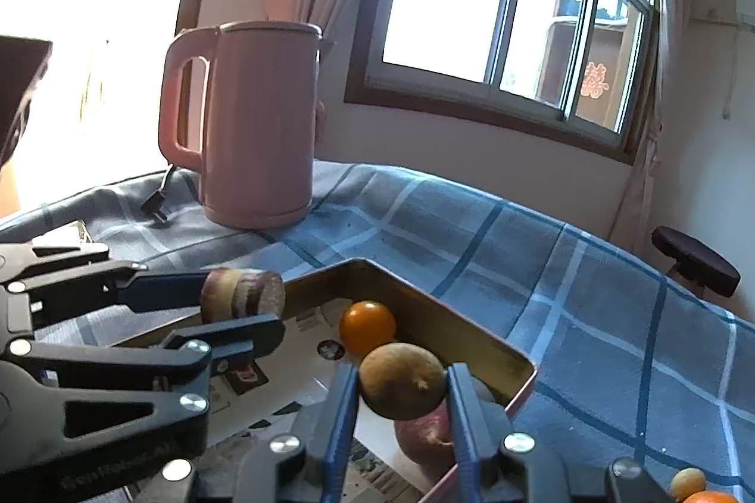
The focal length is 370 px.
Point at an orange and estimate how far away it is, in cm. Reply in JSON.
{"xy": [368, 325], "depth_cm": 22.8}
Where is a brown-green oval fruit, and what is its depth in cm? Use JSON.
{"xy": [401, 378], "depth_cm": 10.9}
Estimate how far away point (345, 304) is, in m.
0.271
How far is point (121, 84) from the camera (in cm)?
72.3
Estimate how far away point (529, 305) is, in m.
0.317
